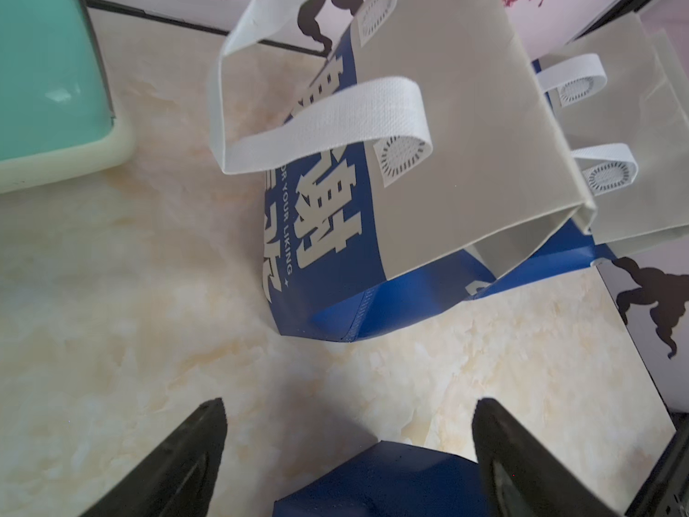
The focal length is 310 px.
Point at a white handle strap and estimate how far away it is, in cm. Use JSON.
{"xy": [577, 77], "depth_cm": 27.8}
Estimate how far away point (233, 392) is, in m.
0.26
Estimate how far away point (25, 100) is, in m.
0.19
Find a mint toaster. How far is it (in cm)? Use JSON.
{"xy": [12, 119], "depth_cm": 19.2}
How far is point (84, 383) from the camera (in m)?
0.22
